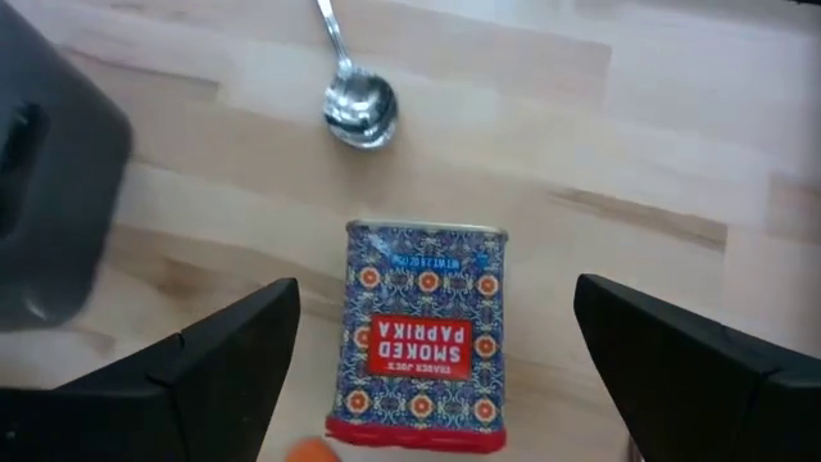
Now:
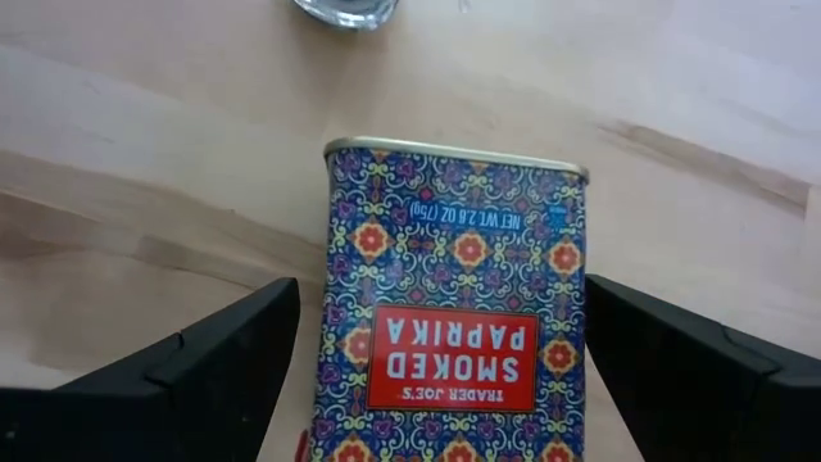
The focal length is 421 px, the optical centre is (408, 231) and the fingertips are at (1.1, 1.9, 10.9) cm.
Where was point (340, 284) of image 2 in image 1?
[352, 302]
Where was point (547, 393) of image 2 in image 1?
[478, 369]
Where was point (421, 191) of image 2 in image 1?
[398, 249]
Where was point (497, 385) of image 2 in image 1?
[446, 363]
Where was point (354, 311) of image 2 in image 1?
[360, 317]
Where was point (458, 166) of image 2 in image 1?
[419, 233]
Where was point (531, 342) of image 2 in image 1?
[468, 337]
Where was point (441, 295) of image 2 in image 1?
[411, 309]
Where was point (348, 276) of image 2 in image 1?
[356, 298]
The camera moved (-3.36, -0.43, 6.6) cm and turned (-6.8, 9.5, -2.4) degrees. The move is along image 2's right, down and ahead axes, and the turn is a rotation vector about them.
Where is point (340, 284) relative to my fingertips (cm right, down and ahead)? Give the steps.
Match in image 1: (352, 302)
Lens distortion: small
Corrected for the turn = (352, 302) rotated by (6.8, -9.5, 2.4) degrees = (278, 249)
Disparity in x = 278 − 340 = -62 px
Pixels from centre = 278 − 408 = -130 px
Depth = (focal length × move right − pixels from centre × move ahead) / disparity = (421 × (-3.36) − (-130) × 6.6) / (-62) = (-1414.56 − (-858)) / (-62) = -556.56 / (-62) = 9.0 cm
Right of the camera = (x − centre x) × depth / focal length = (340 − 408) × 9.0 / 421 = -1.5 cm
Down from the camera = (y − centre y) × depth / focal length = (284 − 231) × 9.0 / 421 = 1.1 cm
Offset = (right, down, depth) − fingertips = (-1.5, 1.1, 9.0) − (1.1, 1.9, 10.9) = (-2.6, -0.8, -1.9) cm
Would closing now pinch that exact spot? maybe
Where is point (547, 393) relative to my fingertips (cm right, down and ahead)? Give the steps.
Match in image 1: (478, 369)
Lens distortion: small
Corrected for the turn = (478, 369) rotated by (6.8, -9.5, 2.4) degrees = (402, 315)
Disparity in x = 402 − 547 = -145 px
Pixels from centre = 402 − 408 = -6 px
Depth = (focal length × move right − pixels from centre × move ahead) / disparity = (421 × (-3.36) − (-6) × 6.6) / (-145) = (-1414.56 − (-39.6)) / (-145) = -1374.96 / (-145) = 9.5 cm
Right of the camera = (x − centre x) × depth / focal length = (547 − 408) × 9.5 / 421 = 3.1 cm
Down from the camera = (y − centre y) × depth / focal length = (393 − 231) × 9.5 / 421 = 3.7 cm
Offset = (right, down, depth) − fingertips = (3.1, 3.7, 9.5) − (1.1, 1.9, 10.9) = (2.0, 1.8, -1.4) cm
Would closing now pinch that exact spot? maybe
